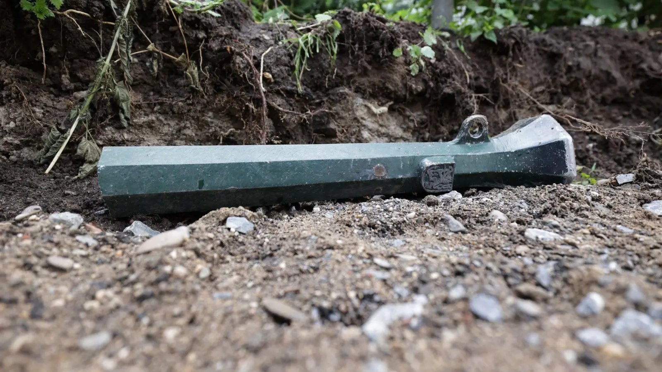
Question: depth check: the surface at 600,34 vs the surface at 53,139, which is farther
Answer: The surface at 600,34.

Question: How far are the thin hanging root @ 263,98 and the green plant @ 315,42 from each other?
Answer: 201 mm.

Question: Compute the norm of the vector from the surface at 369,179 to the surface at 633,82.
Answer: 1077 mm.

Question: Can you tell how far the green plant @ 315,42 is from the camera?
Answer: 1071 mm.

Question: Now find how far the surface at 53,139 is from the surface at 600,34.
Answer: 1493 mm.

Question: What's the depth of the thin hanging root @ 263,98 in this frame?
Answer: 987 mm.

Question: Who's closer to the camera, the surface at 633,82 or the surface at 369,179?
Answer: The surface at 369,179.

